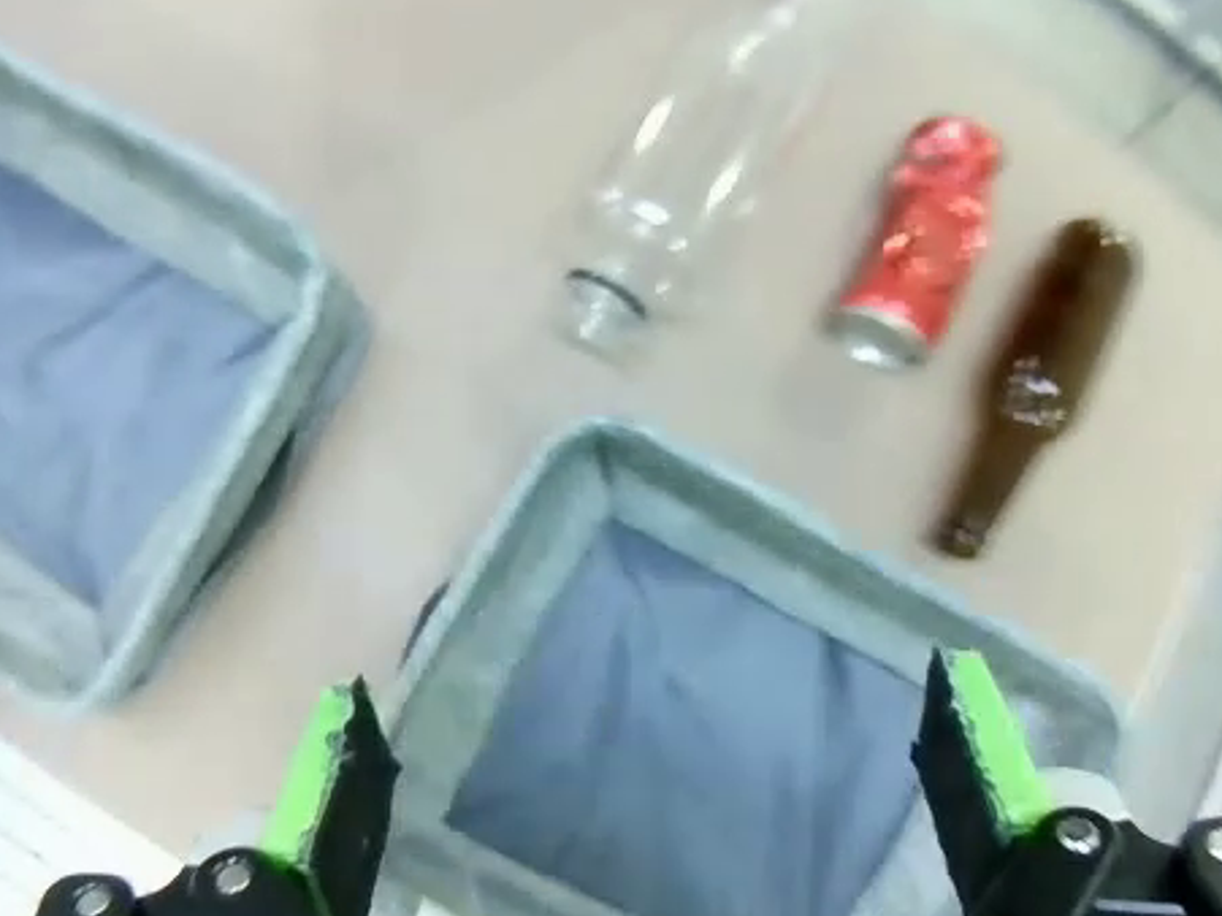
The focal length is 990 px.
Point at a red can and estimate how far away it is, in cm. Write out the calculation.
Location: (922, 239)
Edges: (875, 224), (975, 266)
Size in the image = √((975 - 875)² + (266 - 224)²) = 108 px
True size ≈ 5.4 cm
Depth = focal length · true size / size in the image = 990 · 5.4 / 108 = 49.5 cm
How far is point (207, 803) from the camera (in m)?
0.413
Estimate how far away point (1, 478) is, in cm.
41.6
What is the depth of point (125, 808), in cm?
40.7
